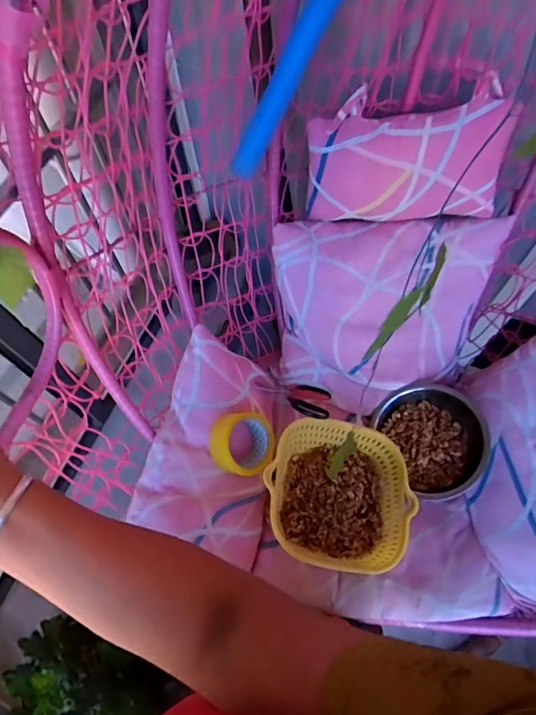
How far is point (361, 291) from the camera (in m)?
0.80
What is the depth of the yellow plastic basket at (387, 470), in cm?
74.4
